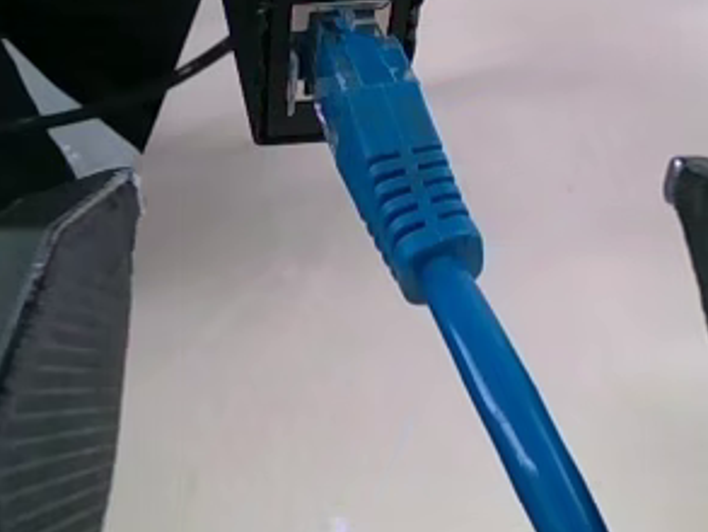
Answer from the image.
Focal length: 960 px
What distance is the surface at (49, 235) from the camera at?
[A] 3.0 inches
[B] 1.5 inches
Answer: A
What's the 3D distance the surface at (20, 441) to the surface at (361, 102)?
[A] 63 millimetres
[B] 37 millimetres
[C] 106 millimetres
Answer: A
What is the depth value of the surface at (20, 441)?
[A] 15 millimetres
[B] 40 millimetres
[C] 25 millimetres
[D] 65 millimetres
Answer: D
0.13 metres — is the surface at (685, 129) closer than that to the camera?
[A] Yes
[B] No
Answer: B
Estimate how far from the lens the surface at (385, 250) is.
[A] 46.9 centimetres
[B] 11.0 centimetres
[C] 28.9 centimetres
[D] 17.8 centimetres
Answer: B
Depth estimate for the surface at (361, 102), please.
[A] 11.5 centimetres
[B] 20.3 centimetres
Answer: A
